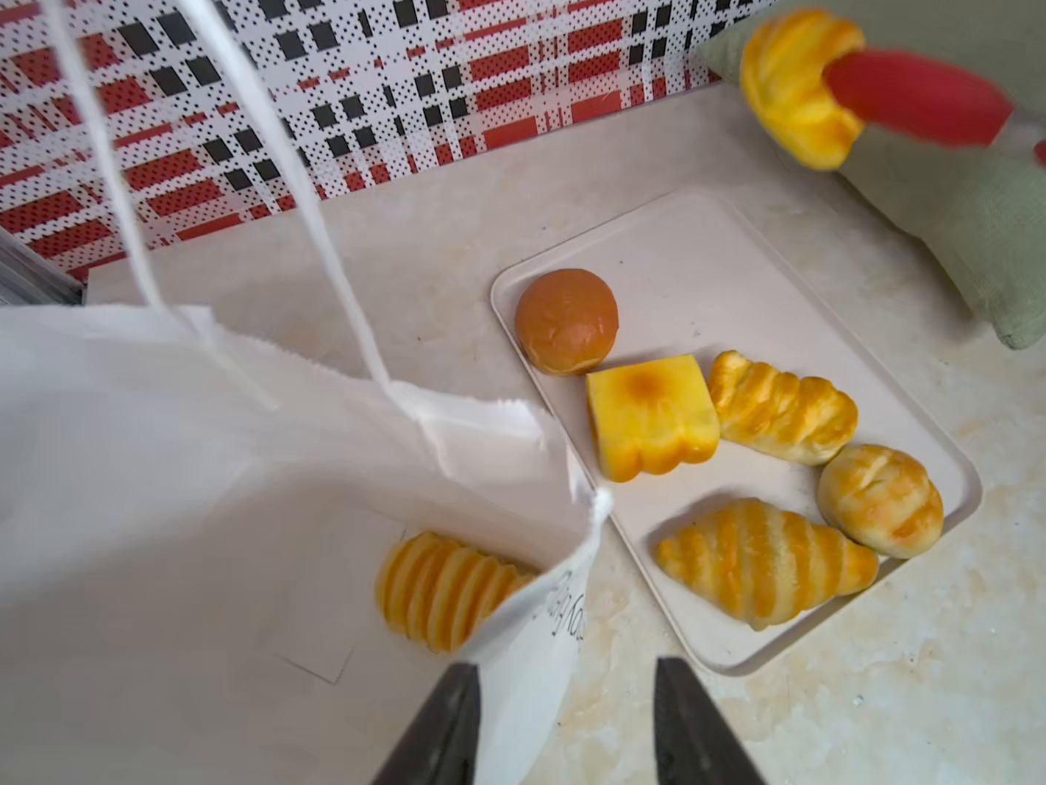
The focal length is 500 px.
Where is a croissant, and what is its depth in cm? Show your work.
Pixel: (754, 558)
Edge pixels: (734, 618), (792, 513)
Apparent span = √((792 - 734)² + (618 - 513)²) = 120 px
Real span ≈ 8.0 cm
Distance from the camera = focal length × real span / apparent span = 500 × 8.0 / 120 = 33.3 cm
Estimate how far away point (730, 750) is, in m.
0.070
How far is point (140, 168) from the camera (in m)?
0.483
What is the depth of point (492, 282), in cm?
50.0
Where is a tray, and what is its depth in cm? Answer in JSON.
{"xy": [710, 294], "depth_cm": 48.1}
